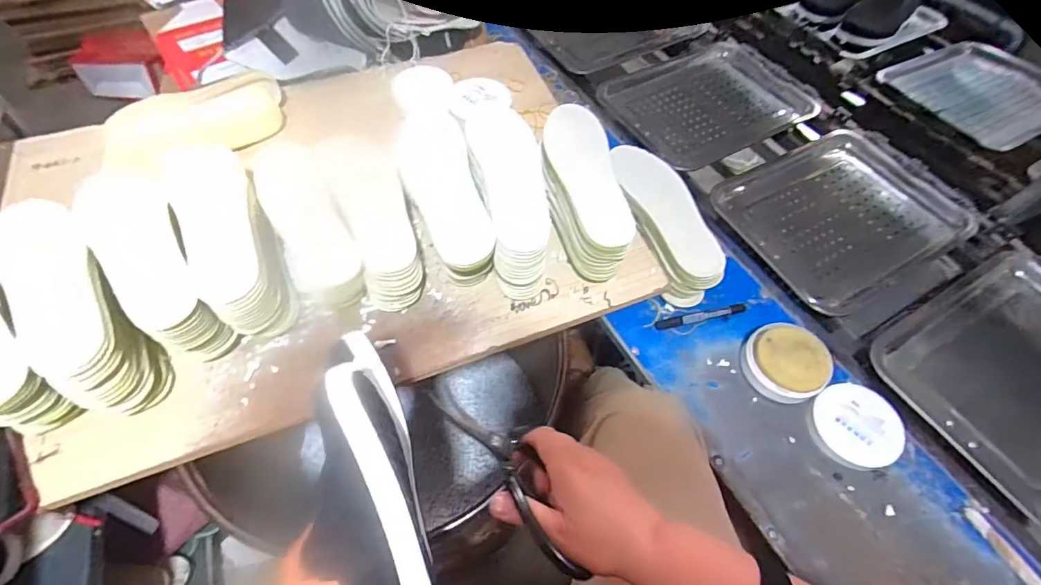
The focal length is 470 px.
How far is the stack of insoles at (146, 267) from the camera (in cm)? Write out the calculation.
Opposite edges: (102, 174), (204, 359)
Actual size ≈ 24.9 cm
Apparent size = √((204 - 102)² + (359 - 174)²) = 211 px
Depth = focal length · actual size / apparent size = 470 · 24.9 / 211 = 55.5 cm
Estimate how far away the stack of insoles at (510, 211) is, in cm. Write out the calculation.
Opposite edges: (491, 105), (535, 298)
Actual size ≈ 27.7 cm
Apparent size = √((535 - 491)² + (298 - 105)²) = 198 px
Depth = focal length · actual size / apparent size = 470 · 27.7 / 198 = 65.8 cm
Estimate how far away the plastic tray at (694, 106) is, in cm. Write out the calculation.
Opposite edges: (596, 91), (819, 110)
Actual size ≈ 44.1 cm
Apparent size = √((819 - 596)² + (110 - 91)²) = 224 px
Depth = focal length · actual size / apparent size = 470 · 44.1 / 224 = 92.5 cm
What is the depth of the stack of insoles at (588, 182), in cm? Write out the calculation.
Opposite edges: (555, 107), (612, 277)
Actual size ≈ 25.8 cm
Apparent size = √((612 - 555)² + (277 - 107)²) = 179 px
Depth = focal length · actual size / apparent size = 470 · 25.8 / 179 = 67.7 cm
